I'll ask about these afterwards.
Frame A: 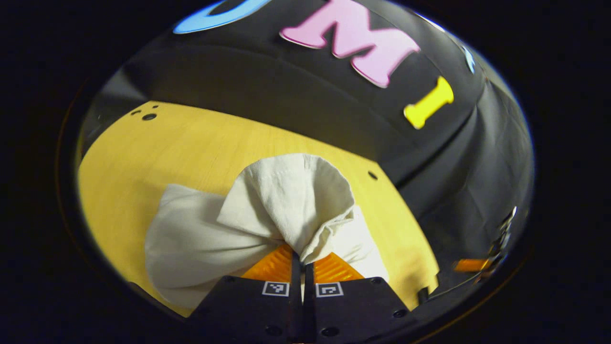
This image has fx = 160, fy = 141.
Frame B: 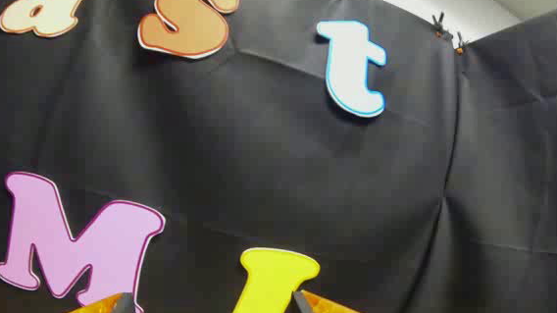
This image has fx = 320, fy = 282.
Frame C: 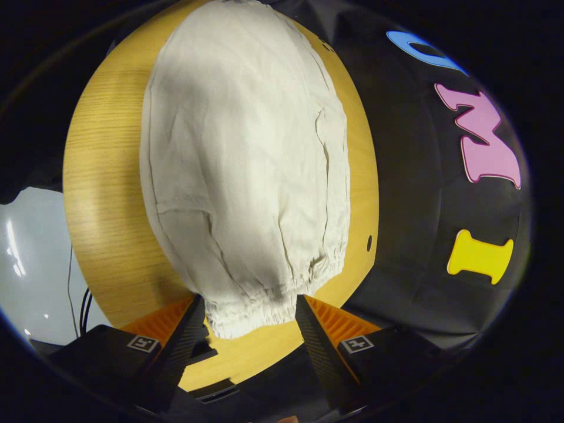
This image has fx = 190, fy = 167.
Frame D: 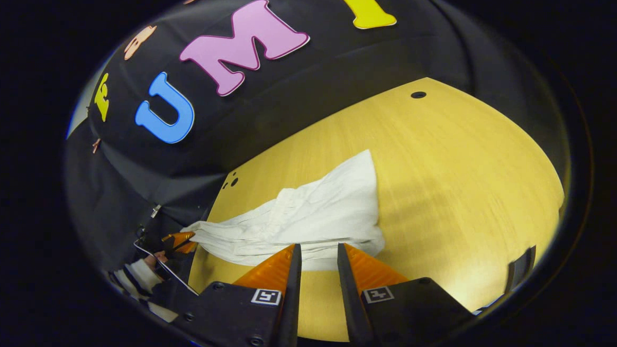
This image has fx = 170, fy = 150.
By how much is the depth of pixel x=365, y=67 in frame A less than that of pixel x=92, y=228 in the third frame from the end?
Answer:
238 millimeters
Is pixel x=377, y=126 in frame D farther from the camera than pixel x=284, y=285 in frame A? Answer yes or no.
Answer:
Yes
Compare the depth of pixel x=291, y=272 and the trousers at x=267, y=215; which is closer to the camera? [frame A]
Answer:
Pixel x=291, y=272
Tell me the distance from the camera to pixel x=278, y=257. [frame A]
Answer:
104 millimeters
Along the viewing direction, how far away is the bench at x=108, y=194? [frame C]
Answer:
76 millimeters
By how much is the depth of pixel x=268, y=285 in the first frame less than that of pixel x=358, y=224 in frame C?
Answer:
324 millimeters
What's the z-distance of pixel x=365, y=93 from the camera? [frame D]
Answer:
511 millimeters
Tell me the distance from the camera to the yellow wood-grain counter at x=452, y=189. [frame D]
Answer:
176 millimeters
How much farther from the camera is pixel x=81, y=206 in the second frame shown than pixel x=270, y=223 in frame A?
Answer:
369 millimeters
